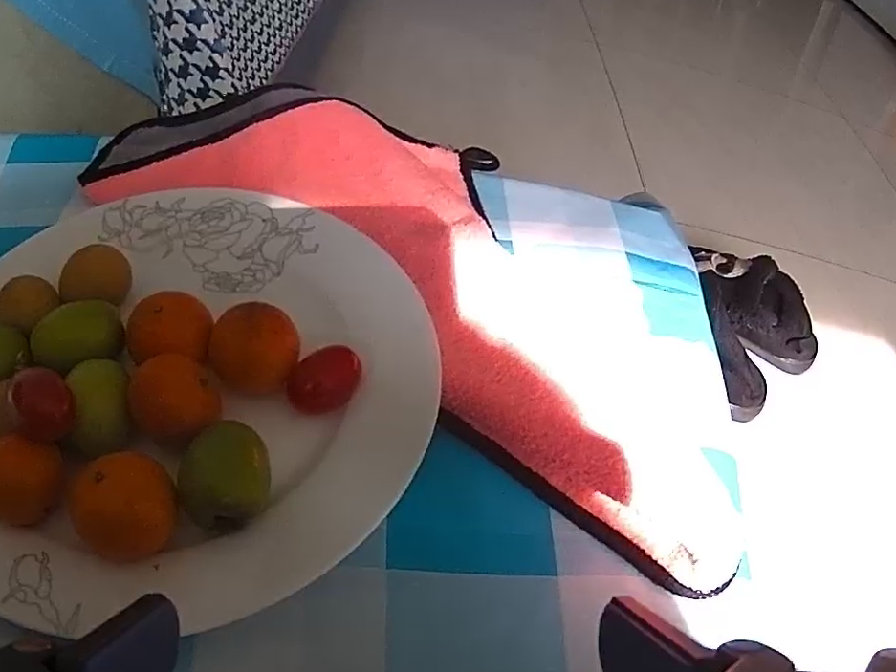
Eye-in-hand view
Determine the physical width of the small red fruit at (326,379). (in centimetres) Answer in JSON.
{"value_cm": 2.7}

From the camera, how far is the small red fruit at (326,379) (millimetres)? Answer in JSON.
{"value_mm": 233}

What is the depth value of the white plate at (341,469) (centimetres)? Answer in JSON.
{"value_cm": 22.4}

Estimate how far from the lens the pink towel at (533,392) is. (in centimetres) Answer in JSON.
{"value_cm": 23.6}

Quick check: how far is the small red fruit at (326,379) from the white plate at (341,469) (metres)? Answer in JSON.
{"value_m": 0.031}

